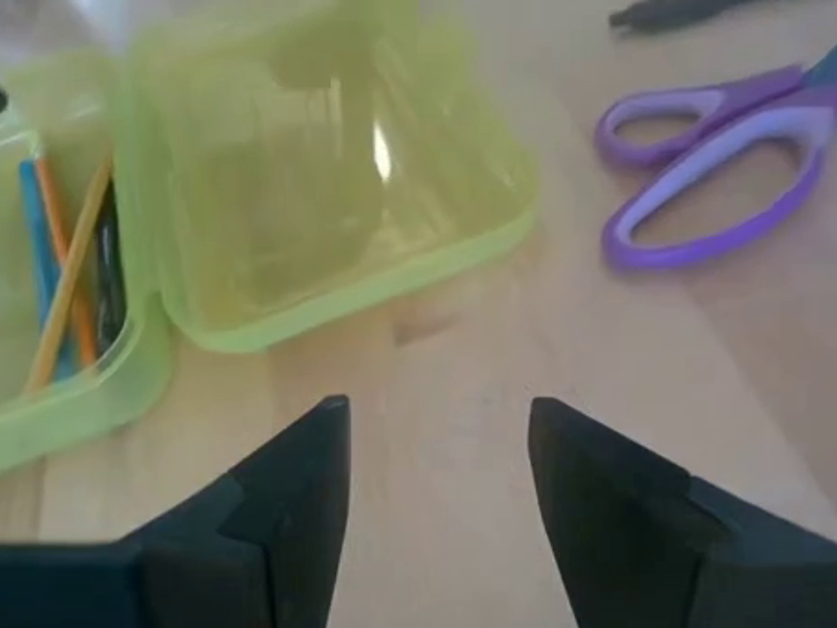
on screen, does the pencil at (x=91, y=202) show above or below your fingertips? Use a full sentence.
In the photo, the pencil at (x=91, y=202) is above the fingertips.

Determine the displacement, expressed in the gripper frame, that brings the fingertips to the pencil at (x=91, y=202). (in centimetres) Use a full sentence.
To touch the pencil at (x=91, y=202), the robot must shift its gripper 15 cm left, 2 cm up and 18 cm forward.

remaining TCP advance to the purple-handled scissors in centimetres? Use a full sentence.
The purple-handled scissors lie ahead of the gripper tips, along the gripper axis, by 12 cm.

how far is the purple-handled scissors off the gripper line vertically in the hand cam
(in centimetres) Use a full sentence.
The up/down move of the end effector in its own frame that lines it up with the purple-handled scissors is 6 cm up.

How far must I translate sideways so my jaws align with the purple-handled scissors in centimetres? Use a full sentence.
Centering the tool tip on the purple-handled scissors calls for a sideways translation of 13 cm right.

